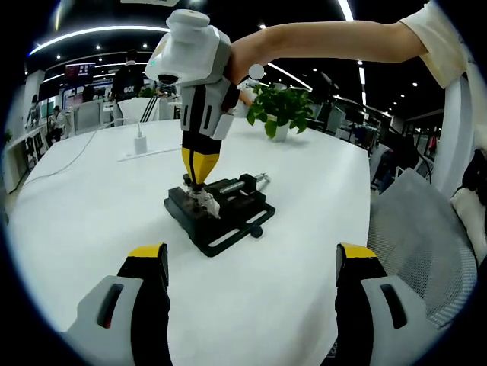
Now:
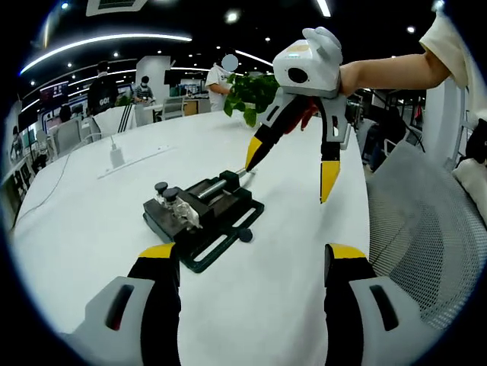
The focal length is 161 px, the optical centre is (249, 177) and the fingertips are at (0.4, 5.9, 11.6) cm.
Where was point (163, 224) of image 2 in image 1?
[186, 209]
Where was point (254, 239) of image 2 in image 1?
[263, 236]
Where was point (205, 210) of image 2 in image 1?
[225, 203]
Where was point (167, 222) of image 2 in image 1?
[190, 208]
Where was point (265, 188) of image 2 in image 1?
[277, 195]
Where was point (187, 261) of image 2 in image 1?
[201, 246]
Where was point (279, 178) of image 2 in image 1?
[291, 187]
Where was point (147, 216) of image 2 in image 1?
[169, 201]
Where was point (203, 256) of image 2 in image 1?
[216, 243]
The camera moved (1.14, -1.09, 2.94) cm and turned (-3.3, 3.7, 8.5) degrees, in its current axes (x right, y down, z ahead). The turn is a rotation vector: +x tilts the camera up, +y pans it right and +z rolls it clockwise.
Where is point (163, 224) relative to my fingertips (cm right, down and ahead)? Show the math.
Match in image 1: (186, 209)
Lens distortion: too large to triangulate
Estimated depth ≈ 15.5 cm
Right of the camera ≈ -9.6 cm
Down from the camera ≈ 5.2 cm
From the fingertips = (right, down, depth) - fingertips = (-9.6, 5.2, 15.5) - (0.4, 5.9, 11.6) = (-10.0, -0.7, 3.9) cm
Would closing now pinch that exact spot? no
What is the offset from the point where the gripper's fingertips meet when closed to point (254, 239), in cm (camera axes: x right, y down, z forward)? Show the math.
Match in image 1: (263, 236)
Lens distortion: small
With the camera's turn undone = (263, 236) rotated by (3.3, -3.7, -8.5) degrees = (260, 224)
Parallax in y = 224 - 239 = -15 px
Pixels from centre = 224 - 177 = 47 px
Depth = (focal length · move down - pixels from centre · move ahead) / parallax = (161 · (-1.09) - 47 · 2.94) / (-15) = (-175.49 - 138.18) / (-15) = -313.67 / (-15) = 20.9 cm
Right of the camera ≈ 0.6 cm
Down from the camera ≈ 8.4 cm
From the fingertips = (right, down, depth) - fingertips = (0.6, 8.4, 20.9) - (0.4, 5.9, 11.6) = (0.2, 2.5, 9.3) cm
Would closing now pinch that exact spot? no
